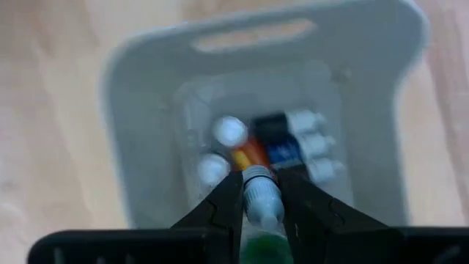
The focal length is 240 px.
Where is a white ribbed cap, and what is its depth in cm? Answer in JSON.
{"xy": [214, 167], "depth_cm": 14.3}
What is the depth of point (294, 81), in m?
0.168
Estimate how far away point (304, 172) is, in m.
0.158
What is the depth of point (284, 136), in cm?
15.6
